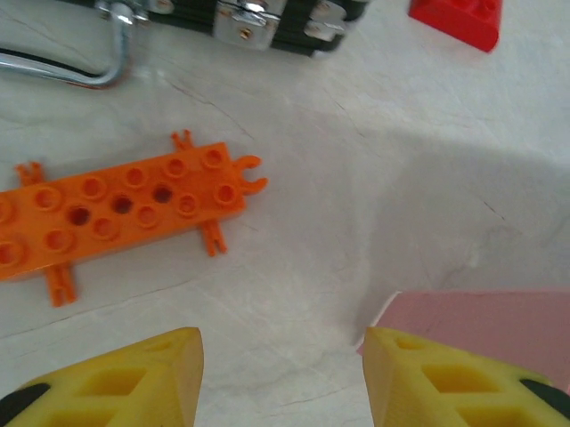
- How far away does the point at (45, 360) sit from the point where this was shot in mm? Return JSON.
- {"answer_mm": 137}
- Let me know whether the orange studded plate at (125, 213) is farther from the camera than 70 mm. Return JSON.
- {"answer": true}
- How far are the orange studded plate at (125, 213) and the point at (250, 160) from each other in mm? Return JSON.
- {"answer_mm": 59}
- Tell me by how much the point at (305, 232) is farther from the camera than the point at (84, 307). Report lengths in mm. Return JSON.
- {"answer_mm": 32}
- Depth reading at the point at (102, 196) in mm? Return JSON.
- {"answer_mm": 133}
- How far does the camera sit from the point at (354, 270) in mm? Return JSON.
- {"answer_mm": 179}
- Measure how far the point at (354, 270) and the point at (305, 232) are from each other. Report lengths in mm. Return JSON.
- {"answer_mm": 33}
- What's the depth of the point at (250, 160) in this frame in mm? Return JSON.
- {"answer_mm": 161}
